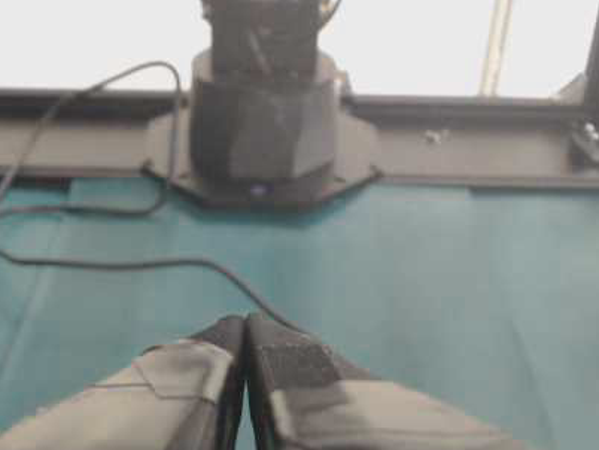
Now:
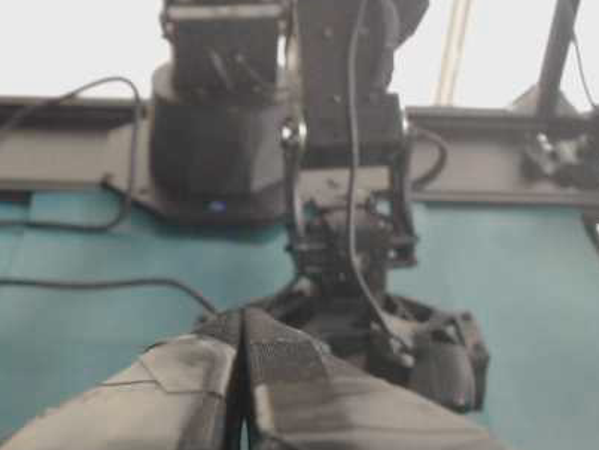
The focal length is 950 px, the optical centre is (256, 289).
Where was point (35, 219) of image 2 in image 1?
[73, 205]
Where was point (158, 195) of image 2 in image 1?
[198, 180]
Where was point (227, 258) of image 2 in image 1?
[267, 242]
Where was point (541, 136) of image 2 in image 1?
[588, 125]
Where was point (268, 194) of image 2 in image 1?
[310, 179]
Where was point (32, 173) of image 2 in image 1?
[71, 161]
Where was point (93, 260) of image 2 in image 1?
[132, 243]
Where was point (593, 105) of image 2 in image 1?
out of view
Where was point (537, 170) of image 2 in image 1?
[585, 158]
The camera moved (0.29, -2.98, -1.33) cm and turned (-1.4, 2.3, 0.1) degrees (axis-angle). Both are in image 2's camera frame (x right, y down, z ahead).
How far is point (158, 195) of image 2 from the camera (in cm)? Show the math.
Same point in image 1: (198, 180)
Lens distortion: small
Without the rotation = (198, 180) rotated by (1.4, -2.3, -0.1) degrees = (159, 156)
Parallax in y = 156 - 195 = -39 px
Pixels from centre = 156 - 289 = -133 px
Depth = (focal length · move down - pixels from centre · move ahead) / parallax = (950 · (-2.98) - (-133) · (-1.33)) / (-39) = (-2831 - 176.89) / (-39) = -3007.89 / (-39) = 77.1 cm
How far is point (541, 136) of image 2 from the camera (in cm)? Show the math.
Same point in image 1: (588, 125)
Lens distortion: small
Without the rotation = (588, 125) rotated by (1.4, -2.3, -0.1) degrees = (547, 103)
Parallax in y = 103 - 136 = -33 px
Pixels from centre = 103 - 289 = -186 px
Depth = (focal length · move down - pixels from centre · move ahead) / parallax = (950 · (-2.98) - (-186) · (-1.33)) / (-33) = (-2831 - 247.38) / (-33) = -3078.38 / (-33) = 93.3 cm
